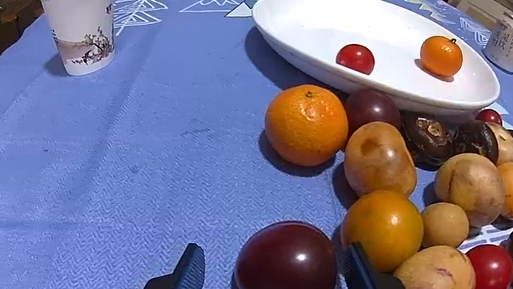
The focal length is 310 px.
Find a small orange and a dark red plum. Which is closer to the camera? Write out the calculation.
Small orange: at (440, 55), depth ~ 24.9 cm
Dark red plum: at (286, 270), depth ~ 9.7 cm
Compare the depths: 9.7 < 24.9
Closer to the camera: dark red plum
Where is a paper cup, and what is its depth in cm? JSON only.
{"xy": [80, 22], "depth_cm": 18.9}
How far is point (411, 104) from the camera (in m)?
0.187
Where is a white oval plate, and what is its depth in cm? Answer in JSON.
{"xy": [313, 22], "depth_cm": 31.6}
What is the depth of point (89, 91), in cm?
20.7
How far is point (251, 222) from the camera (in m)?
0.148
